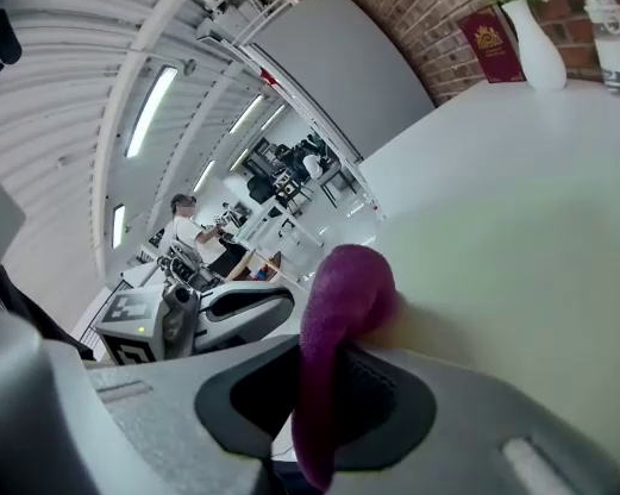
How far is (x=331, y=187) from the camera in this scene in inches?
120.07

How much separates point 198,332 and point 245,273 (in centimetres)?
162.2

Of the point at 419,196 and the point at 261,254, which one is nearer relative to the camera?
the point at 419,196

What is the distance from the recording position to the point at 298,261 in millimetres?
2333

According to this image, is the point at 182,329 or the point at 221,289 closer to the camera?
the point at 182,329

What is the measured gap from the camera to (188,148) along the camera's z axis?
10.860 feet

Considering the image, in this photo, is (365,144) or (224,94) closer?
(365,144)

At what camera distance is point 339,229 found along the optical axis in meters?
2.09

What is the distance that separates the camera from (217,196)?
14.632ft

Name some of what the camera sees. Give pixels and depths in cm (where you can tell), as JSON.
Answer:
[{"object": "board", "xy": [562, 256]}, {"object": "cloth", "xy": [336, 305], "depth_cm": 9.4}]

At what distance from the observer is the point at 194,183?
14.314ft

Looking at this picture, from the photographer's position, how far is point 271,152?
14.053 feet

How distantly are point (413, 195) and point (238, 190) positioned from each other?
489.9cm

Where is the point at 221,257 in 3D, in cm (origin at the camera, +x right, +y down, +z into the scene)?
(-93.8, 10.8, 181.8)

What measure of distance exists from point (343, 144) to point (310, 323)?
0.96m

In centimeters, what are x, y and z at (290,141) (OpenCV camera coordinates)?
(-50.5, -271.7, 419.2)

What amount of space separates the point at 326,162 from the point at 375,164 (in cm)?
359.9

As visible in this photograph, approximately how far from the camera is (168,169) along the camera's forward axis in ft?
10.59
